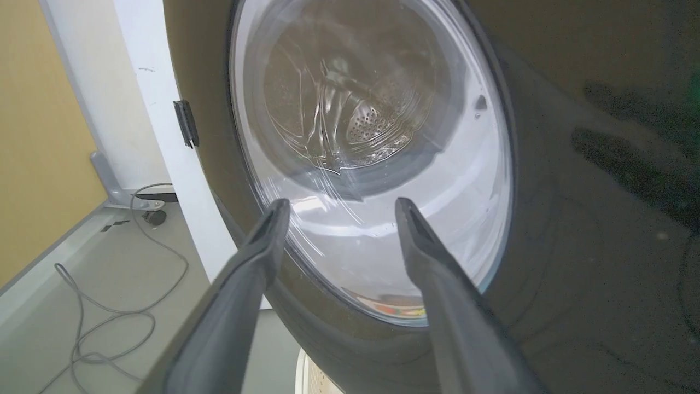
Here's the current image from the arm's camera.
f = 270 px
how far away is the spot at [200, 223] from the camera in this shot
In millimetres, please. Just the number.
475
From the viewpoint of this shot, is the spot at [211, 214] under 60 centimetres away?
Yes.
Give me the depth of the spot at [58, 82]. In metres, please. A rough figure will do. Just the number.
0.74
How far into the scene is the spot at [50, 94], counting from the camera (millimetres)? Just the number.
712
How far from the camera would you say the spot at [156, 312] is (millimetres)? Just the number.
641
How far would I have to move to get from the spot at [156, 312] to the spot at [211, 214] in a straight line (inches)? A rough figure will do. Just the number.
15
